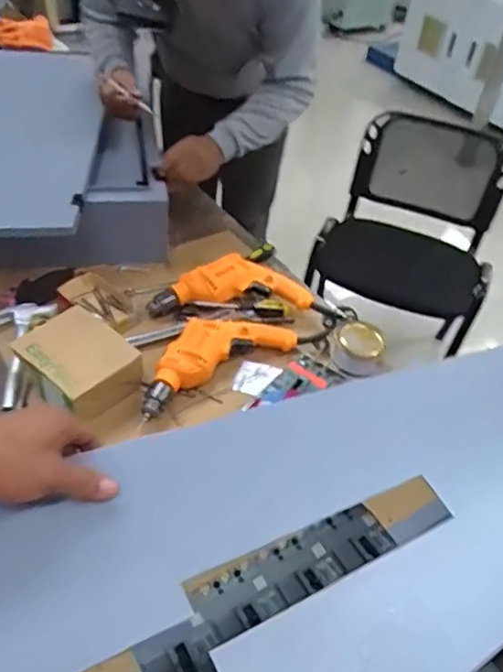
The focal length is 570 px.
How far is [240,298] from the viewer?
116.2cm

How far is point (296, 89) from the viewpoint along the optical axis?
49.70 inches

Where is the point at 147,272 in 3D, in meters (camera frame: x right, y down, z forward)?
(-0.218, -0.133, 1.195)

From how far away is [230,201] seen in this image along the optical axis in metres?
1.67

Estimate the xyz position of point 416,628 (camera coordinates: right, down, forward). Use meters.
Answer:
(0.141, 0.250, 0.480)

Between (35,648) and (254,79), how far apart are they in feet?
4.48

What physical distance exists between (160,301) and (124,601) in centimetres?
75.5

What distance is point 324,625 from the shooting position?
1.485 ft

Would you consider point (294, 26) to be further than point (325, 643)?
Yes

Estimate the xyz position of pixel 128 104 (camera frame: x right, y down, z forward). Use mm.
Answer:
(-259, -486, 1206)

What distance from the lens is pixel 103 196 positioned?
3.706 feet

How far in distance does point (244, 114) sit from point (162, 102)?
435 mm

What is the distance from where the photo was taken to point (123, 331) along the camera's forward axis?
1.08 meters

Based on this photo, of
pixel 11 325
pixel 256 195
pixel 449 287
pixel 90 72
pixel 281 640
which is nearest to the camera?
pixel 281 640

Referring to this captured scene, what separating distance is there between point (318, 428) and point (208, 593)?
251 millimetres

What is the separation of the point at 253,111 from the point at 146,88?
0.43m

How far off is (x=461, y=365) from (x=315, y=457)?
0.28 meters

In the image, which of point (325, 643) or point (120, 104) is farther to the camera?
point (120, 104)

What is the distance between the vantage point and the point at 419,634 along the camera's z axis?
1.565ft

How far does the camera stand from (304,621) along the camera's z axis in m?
0.45

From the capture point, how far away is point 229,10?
1.22 metres

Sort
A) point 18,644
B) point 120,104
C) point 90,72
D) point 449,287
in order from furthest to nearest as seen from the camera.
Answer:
point 449,287 > point 90,72 > point 120,104 > point 18,644
